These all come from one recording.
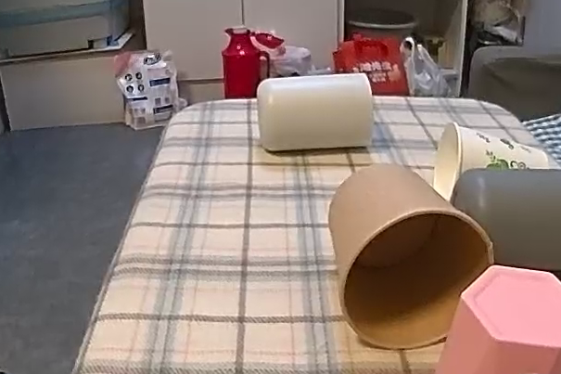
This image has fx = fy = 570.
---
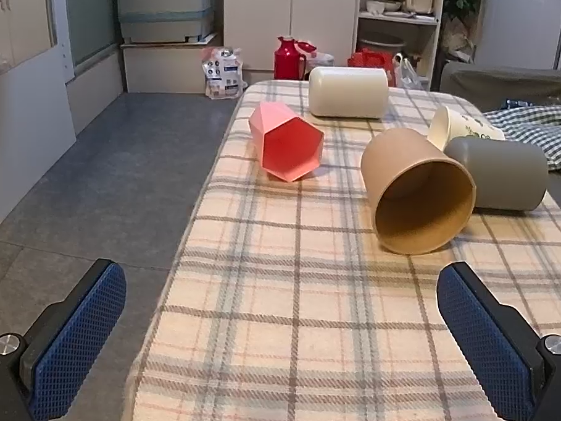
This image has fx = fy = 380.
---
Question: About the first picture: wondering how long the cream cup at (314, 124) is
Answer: approximately 10.7 cm

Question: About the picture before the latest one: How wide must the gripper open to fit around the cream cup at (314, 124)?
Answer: approximately 7.0 cm

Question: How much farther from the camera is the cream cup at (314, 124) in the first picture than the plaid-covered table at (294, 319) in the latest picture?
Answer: 27.3 cm

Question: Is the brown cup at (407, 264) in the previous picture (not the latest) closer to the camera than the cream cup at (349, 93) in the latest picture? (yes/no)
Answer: yes

